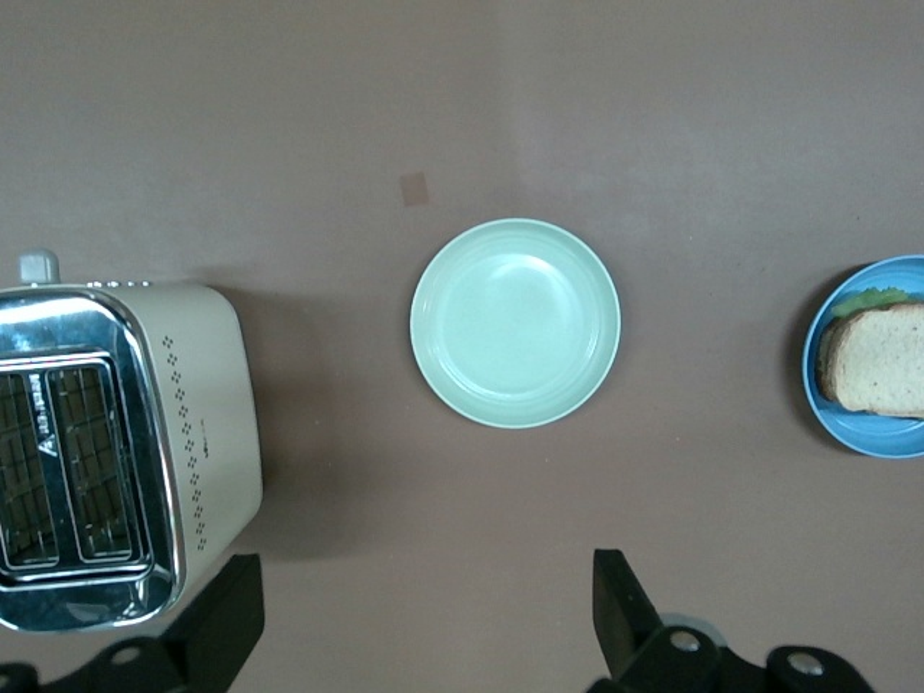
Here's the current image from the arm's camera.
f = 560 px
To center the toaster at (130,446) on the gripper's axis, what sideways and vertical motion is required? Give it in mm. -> Left: 221 millimetres, down: 22 millimetres.
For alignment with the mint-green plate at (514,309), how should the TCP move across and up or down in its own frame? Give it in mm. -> Right: 56 millimetres, up: 70 millimetres.
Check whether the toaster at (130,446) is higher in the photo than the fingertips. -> Yes.
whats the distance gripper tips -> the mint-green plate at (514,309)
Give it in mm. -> ~399 millimetres.
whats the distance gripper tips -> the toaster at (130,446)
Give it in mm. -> ~310 millimetres.
